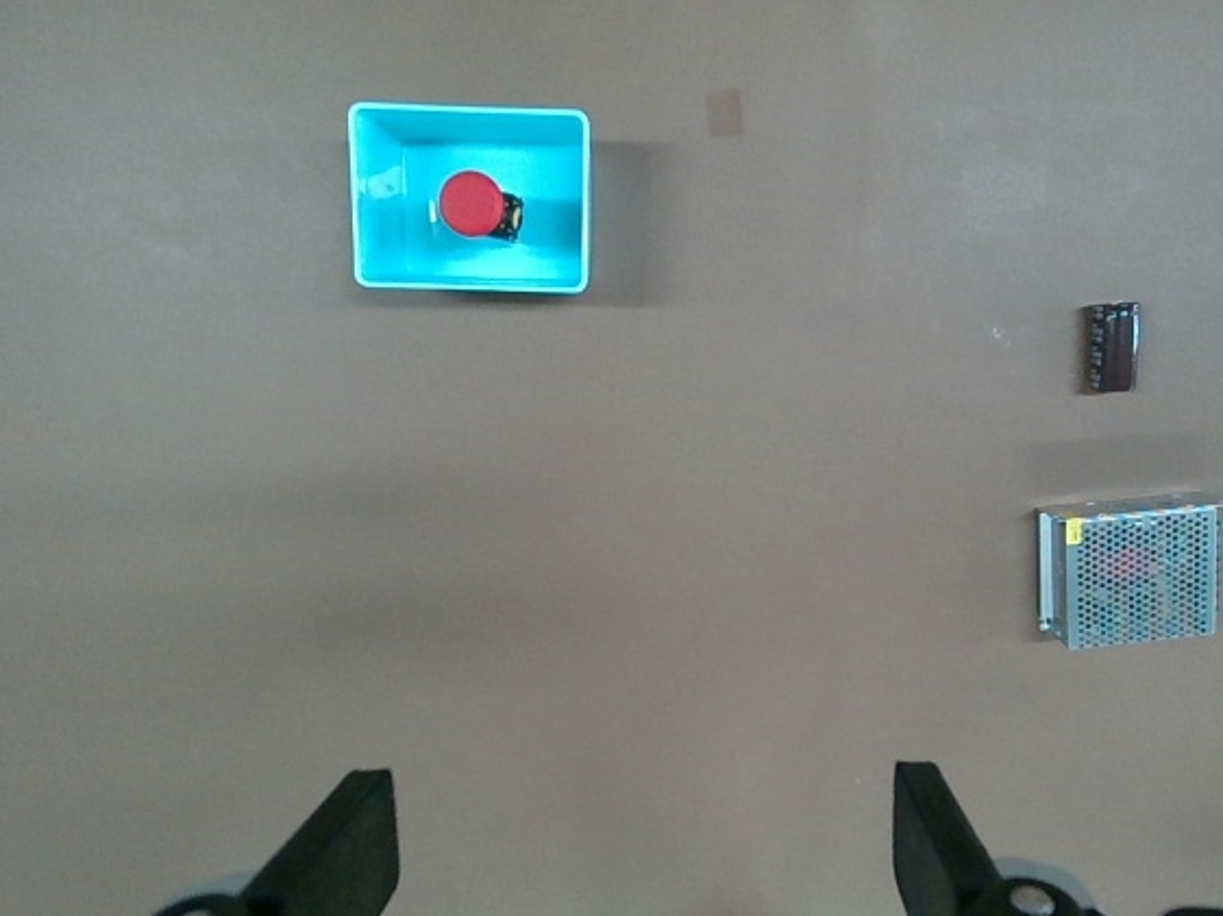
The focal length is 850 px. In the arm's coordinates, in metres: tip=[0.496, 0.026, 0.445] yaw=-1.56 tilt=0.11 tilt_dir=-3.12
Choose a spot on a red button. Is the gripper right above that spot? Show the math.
Red button: pixel (471, 196)
Where the gripper would land: (688, 429)
Gap right in the picture ≈ -0.125 m
Gap up in the picture ≈ 0.157 m
Picture right, in the arm's axes = (cos(yaw), sin(yaw)) = (cos(-1.56), sin(-1.56)) = (0.011, -1.000)
Picture up, in the arm's axes = (-sin(yaw), cos(yaw)) = (1.000, 0.011)
Move = gap right × picture right + gap up × picture up = -0.125 × (0.011, -1.000) + 0.157 × (1.000, 0.011) = (0.156, 0.127) m
Goal = tip + move = (0.496, 0.026) + (0.156, 0.127) = (0.652, 0.153) m
Distance to move = √(0.156² + 0.127²) = 0.201 m
Lined up (within 0.02 m)? 0.201 ≥ 0.02, so no
